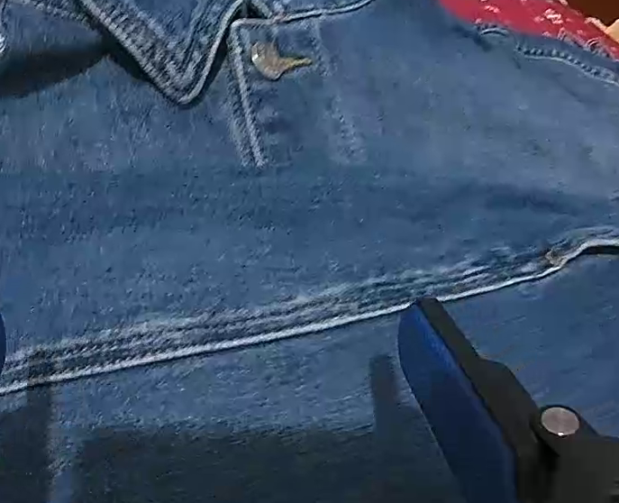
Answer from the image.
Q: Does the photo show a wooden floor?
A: no
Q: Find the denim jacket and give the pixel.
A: [246, 227]
